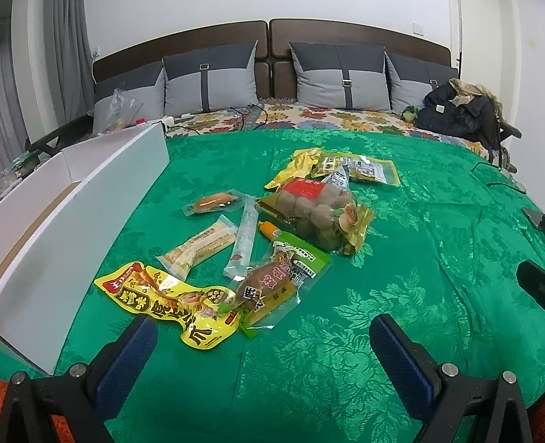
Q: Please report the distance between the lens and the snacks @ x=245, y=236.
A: about 28.6 centimetres
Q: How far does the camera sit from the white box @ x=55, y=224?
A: about 19.0 centimetres
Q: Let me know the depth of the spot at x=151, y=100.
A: about 123.6 centimetres
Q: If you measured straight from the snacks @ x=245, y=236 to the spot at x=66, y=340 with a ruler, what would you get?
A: about 24.5 centimetres
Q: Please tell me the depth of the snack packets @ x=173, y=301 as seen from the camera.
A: about 21.7 centimetres
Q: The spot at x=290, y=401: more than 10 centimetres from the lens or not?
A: yes
